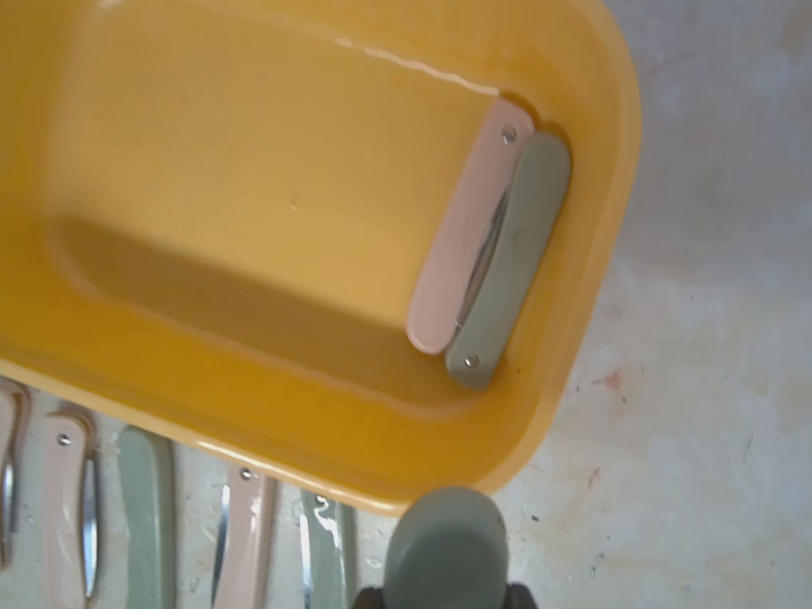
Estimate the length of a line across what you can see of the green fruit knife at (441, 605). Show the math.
Physical size ≈ 2.0 cm
Opposite edges: (383, 605), (502, 606)
Apparent size = sqrt((502 - 383)^2 + (606 - 605)^2) = 119 px
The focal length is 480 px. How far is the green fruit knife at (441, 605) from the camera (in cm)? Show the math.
Distance from the camera = focal length * physical size / apparent size = 480 * 2.0 / 119 = 8.1 cm
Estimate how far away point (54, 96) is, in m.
0.193
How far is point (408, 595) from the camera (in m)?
0.080
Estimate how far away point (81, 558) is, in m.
0.232
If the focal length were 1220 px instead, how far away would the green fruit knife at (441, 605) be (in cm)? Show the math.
Distance from the camera = focal length * physical size / apparent size = 1220 * 2.0 / 119 = 20.5 cm
